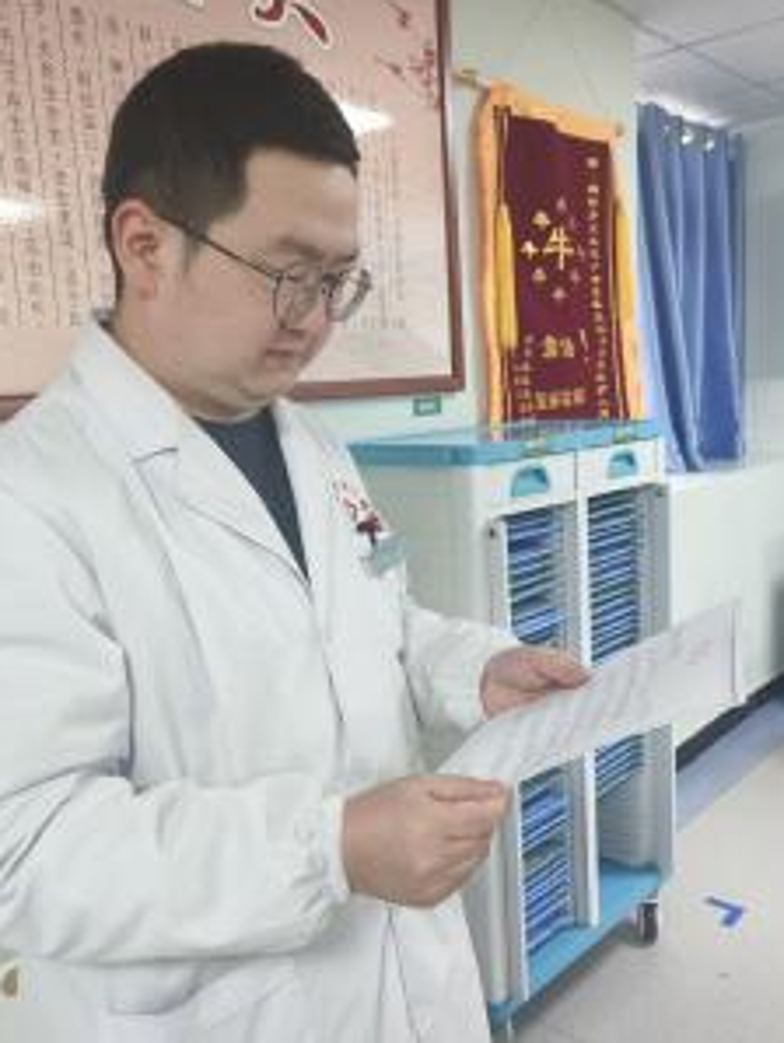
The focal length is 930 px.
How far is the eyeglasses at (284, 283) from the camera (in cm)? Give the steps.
Opposite edges: (164, 221), (370, 272)
True size: about 15.7 cm
Apparent size = sqrt((370 - 164)^2 + (272 - 221)^2) = 212 px
Depth = focal length * true size / apparent size = 930 * 15.7 / 212 = 68.9 cm
